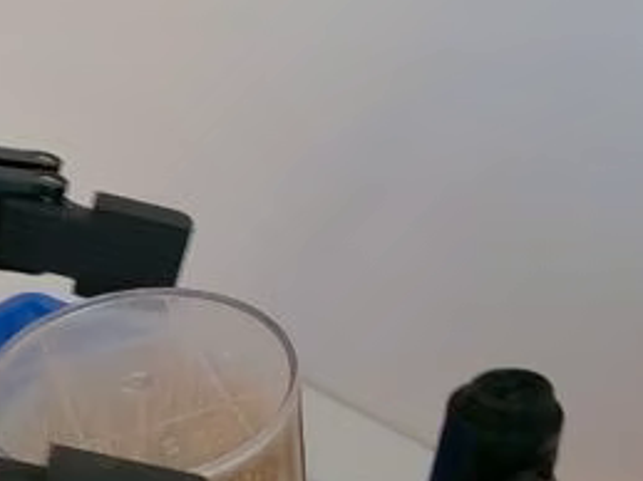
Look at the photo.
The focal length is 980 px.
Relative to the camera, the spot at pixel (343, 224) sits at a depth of 22.1 inches.
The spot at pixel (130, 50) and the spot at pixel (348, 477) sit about 11.5 inches from each other.
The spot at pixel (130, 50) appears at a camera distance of 24.1 inches.
